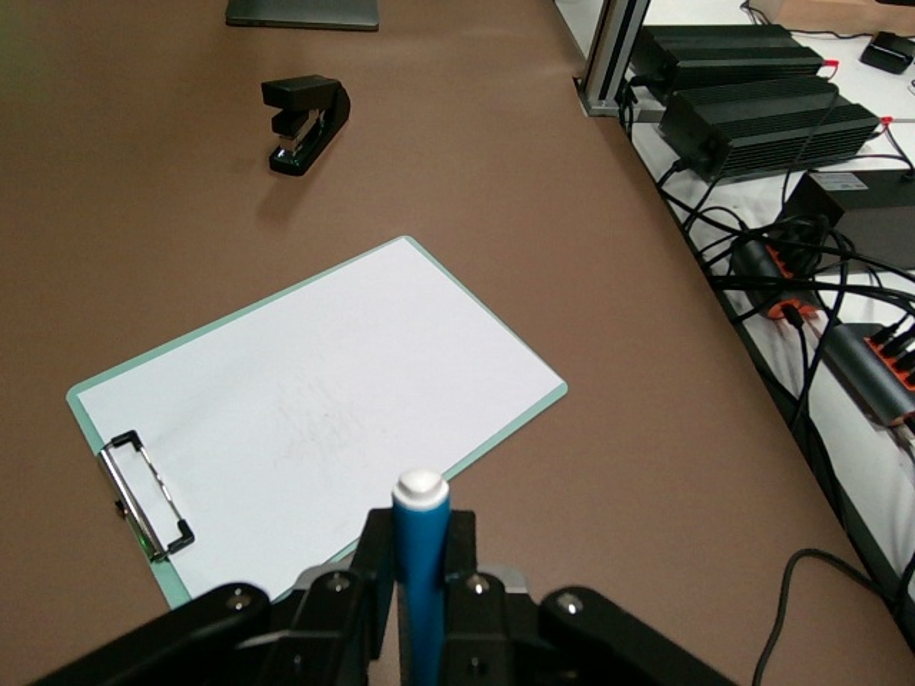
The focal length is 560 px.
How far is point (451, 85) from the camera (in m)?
0.727
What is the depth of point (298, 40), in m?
0.760
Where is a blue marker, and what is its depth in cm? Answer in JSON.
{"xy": [421, 492], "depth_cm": 14.7}
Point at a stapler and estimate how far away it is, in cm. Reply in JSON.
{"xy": [312, 103], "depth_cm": 56.1}
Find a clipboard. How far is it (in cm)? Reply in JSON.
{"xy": [278, 420], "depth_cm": 40.0}
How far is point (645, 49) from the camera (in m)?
0.782
